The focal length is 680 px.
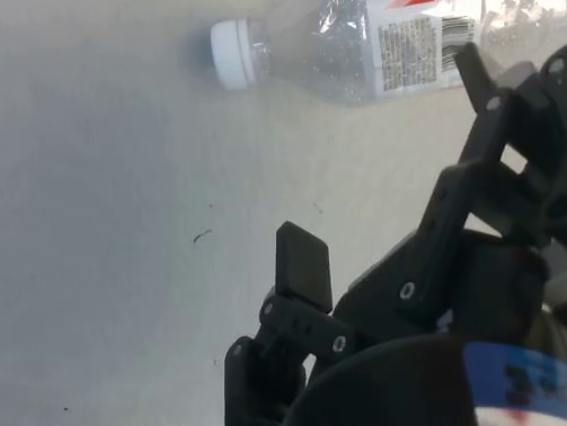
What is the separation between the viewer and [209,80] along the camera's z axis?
381mm

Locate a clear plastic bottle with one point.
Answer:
[389,20]

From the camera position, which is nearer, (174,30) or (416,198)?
(174,30)

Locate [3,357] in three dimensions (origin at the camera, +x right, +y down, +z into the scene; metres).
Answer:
(-0.206, 0.107, 0.510)

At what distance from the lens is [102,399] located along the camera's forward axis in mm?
543

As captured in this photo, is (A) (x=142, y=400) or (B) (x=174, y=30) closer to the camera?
(B) (x=174, y=30)

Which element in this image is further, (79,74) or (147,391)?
(147,391)

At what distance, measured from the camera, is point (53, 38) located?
0.364 m

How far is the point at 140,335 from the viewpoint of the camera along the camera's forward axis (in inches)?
19.73

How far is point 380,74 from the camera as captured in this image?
0.315 m

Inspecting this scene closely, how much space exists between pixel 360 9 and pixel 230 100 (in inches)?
4.31

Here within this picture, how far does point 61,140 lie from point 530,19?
25.7 centimetres

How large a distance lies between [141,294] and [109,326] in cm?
4.0

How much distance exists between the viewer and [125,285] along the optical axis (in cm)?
47.1

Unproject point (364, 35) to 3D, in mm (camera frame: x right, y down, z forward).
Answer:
(36, -78, 305)

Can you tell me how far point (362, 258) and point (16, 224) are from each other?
223 millimetres

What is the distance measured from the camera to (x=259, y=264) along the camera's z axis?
463mm

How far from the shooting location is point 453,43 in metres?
0.307
